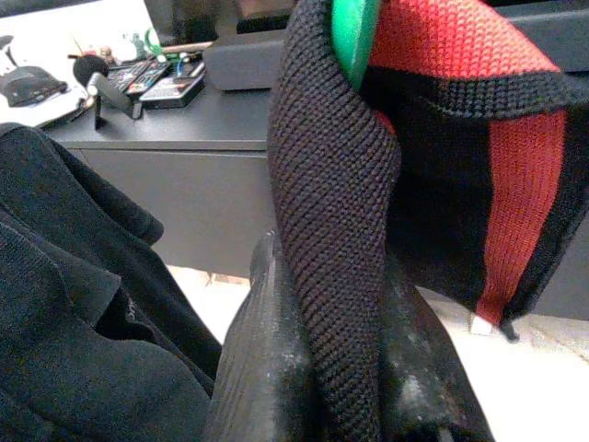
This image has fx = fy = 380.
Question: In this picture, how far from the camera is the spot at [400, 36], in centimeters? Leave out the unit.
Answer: 5.8

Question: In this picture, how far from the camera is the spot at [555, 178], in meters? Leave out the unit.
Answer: 0.069

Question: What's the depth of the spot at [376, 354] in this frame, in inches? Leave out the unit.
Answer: 2.3

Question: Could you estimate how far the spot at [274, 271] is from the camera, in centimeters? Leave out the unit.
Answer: 6.7

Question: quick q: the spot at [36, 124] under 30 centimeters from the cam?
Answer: nope

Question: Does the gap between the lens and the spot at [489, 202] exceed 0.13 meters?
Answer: nope

